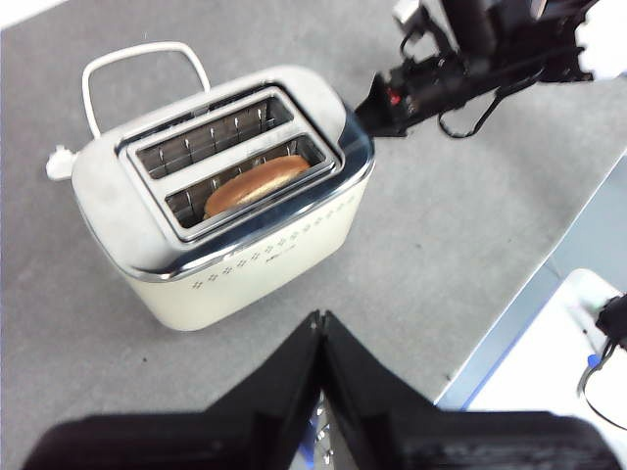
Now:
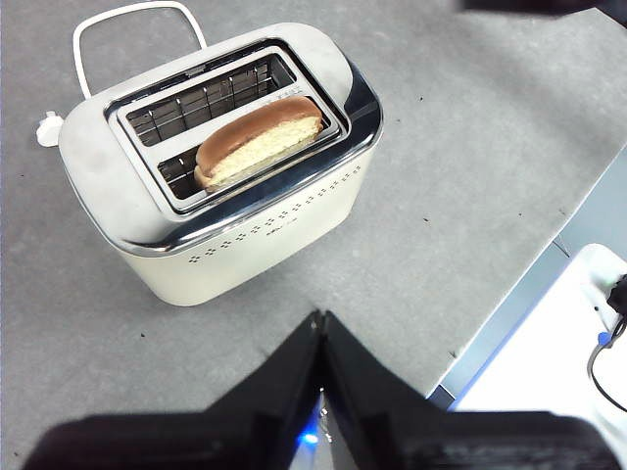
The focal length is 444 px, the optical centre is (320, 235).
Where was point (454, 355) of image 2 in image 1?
[448, 378]
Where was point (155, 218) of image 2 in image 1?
[161, 246]
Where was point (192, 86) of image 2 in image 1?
[198, 124]
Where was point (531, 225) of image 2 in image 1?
[520, 251]
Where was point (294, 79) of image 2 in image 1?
[291, 117]
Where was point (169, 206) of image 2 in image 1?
[175, 234]
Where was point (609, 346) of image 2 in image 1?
[599, 368]
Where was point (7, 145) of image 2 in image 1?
[18, 178]
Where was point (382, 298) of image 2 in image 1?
[377, 322]
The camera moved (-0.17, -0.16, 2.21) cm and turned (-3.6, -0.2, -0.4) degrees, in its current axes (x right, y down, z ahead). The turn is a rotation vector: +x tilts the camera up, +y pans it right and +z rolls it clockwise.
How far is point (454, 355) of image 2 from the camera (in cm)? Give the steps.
In image 1: (448, 378)
Lens distortion: small
Without the rotation = (448, 378) rotated by (3.6, 0.2, 0.4) degrees = (446, 349)
Disparity in x = 446 - 454 = -8 px, too small to triangulate
Estimated depth ≈ 49.3 cm
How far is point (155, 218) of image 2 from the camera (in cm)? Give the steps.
In image 1: (161, 246)
Lens distortion: small
Without the rotation = (161, 246) rotated by (3.6, 0.2, 0.4) degrees = (163, 217)
Disparity in x = 163 - 155 = 8 px, too small to triangulate
Estimated depth ≈ 32.0 cm
